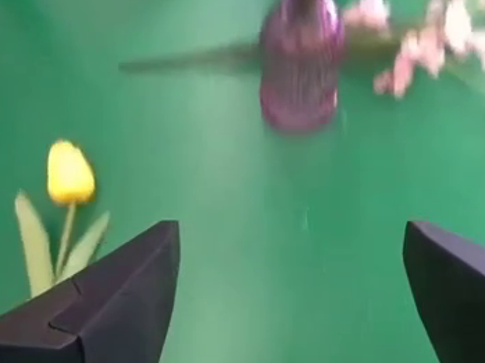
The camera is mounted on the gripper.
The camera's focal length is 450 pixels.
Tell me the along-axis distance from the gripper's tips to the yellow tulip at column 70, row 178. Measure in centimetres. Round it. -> approx. 21 centimetres
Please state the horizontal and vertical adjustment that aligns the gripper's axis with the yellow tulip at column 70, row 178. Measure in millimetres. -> 150 millimetres left and 68 millimetres down
